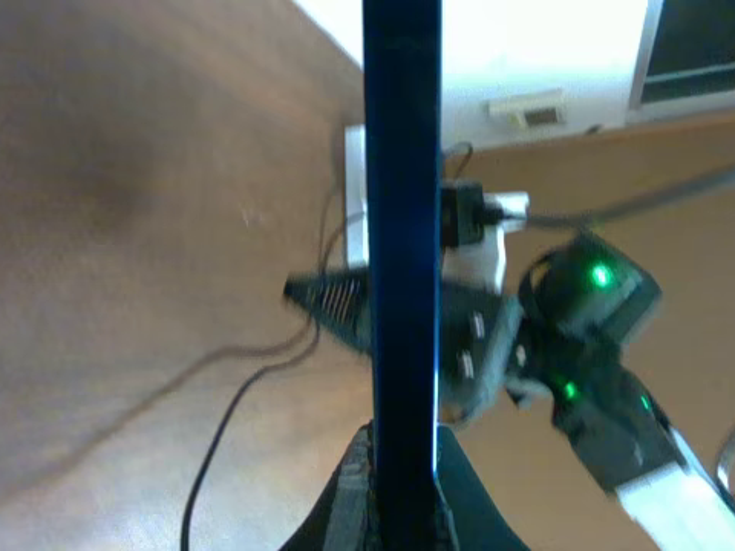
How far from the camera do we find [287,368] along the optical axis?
1.630 ft

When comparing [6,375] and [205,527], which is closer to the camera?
[6,375]

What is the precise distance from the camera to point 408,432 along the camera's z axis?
0.236 feet

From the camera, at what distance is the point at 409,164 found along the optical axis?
6.2 centimetres

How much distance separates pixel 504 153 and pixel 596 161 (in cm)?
18.2

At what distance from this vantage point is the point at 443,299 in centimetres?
25.7

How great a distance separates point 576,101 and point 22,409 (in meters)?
0.80

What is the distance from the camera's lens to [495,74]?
0.69m

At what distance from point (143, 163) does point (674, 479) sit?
1.370 feet

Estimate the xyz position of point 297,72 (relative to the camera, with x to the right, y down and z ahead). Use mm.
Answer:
(-73, -217, 540)

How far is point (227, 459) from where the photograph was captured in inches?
16.36

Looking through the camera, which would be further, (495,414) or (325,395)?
(495,414)

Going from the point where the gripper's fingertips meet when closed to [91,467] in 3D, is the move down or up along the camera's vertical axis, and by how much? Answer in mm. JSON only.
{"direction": "down", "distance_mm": 82}

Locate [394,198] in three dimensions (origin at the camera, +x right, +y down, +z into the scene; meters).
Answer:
(0.004, -0.010, 0.063)

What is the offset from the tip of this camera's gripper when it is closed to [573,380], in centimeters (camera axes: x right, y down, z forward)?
(13.3, 3.8, 23.3)

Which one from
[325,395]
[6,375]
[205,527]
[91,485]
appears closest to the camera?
[6,375]

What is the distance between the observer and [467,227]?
304 mm

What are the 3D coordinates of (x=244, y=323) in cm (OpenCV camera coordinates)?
(-10.6, 4.2, 44.3)

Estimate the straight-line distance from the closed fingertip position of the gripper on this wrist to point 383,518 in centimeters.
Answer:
2.1

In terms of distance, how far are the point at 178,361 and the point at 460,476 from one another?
1.122 feet

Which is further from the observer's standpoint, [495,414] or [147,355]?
[495,414]

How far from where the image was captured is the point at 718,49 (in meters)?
0.69

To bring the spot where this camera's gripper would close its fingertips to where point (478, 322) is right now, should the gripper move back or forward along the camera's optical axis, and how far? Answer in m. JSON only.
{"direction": "forward", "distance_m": 0.159}

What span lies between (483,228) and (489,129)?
65.4 cm

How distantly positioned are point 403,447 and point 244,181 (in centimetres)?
41.2

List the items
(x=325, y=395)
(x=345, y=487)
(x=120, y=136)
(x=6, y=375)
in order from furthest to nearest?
1. (x=325, y=395)
2. (x=120, y=136)
3. (x=6, y=375)
4. (x=345, y=487)

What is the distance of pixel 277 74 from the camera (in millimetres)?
507
